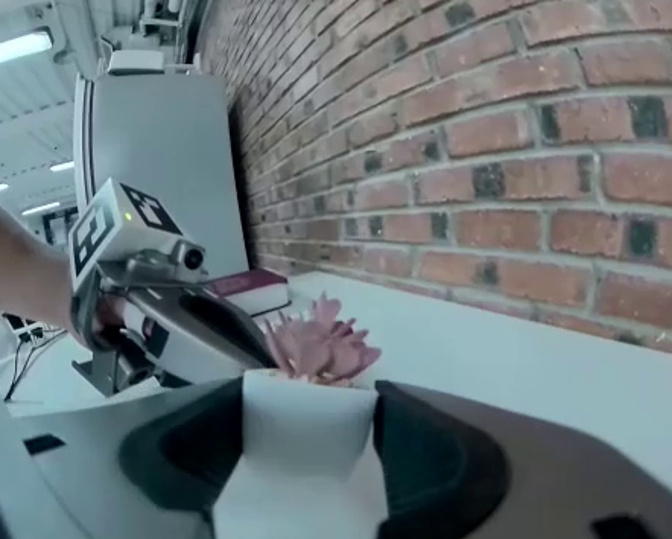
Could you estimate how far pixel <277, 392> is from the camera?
77 mm from the camera.
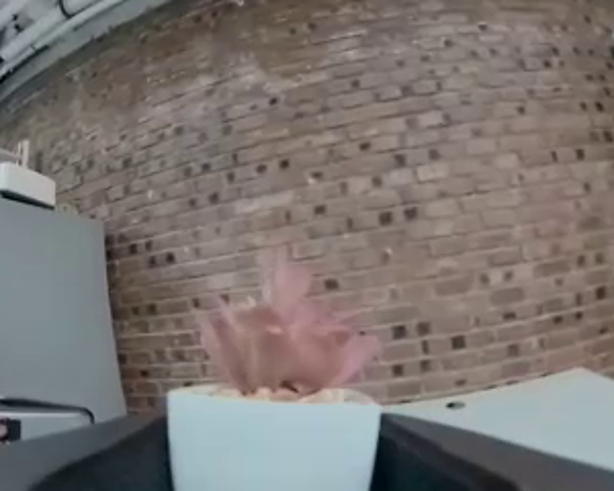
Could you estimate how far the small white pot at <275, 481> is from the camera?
69 mm from the camera.
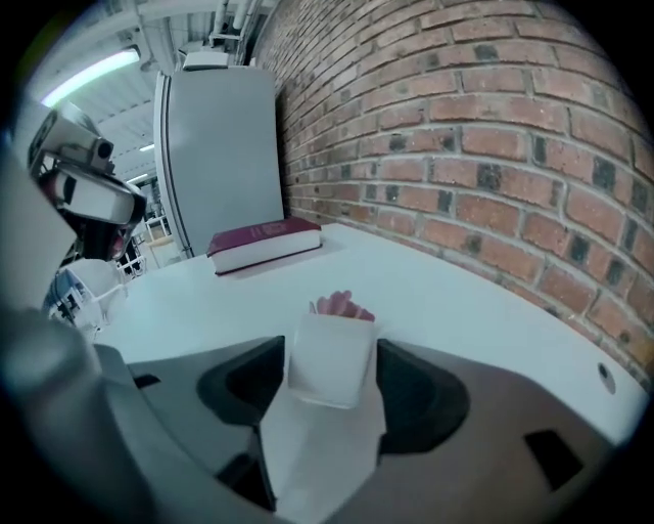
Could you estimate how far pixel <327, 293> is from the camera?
204 mm from the camera.
